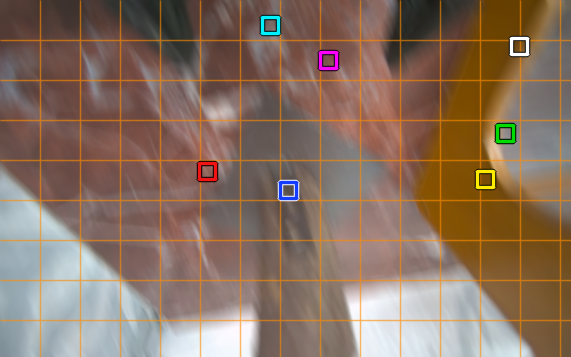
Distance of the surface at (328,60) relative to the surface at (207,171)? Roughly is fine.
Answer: around 133 mm
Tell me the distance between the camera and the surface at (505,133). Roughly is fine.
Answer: around 201 mm
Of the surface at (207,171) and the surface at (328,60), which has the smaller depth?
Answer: the surface at (328,60)
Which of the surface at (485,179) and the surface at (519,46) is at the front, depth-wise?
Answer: the surface at (519,46)
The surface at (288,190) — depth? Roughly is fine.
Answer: around 165 mm
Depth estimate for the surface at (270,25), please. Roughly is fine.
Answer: around 128 mm
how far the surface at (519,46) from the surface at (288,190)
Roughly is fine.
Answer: around 166 mm
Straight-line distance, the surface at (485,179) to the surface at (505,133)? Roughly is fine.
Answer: around 100 mm
